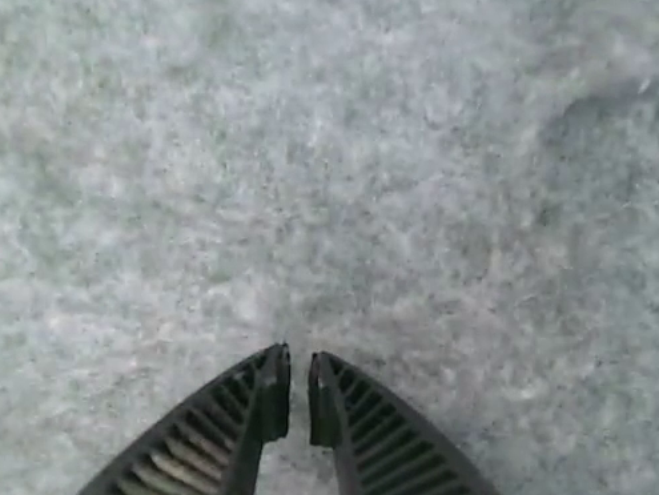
Prompt: Estimate the real-world distance between the point at [533, 24] and the point at [621, 411].
A: 0.04 metres B: 0.09 metres C: 0.17 metres
Response: B: 0.09 metres

Prompt: Camera distance of the point at [262, 87]?
A: 0.29 metres B: 0.06 metres C: 0.13 metres
Response: C: 0.13 metres

Prompt: the depth at the point at [180, 237]?
A: 0.55 metres B: 0.21 metres C: 0.13 metres D: 0.34 metres
Response: C: 0.13 metres

Prompt: Next, the distance between the point at [262, 87] and the point at [610, 184].
A: 0.04 metres B: 0.08 metres
Response: B: 0.08 metres

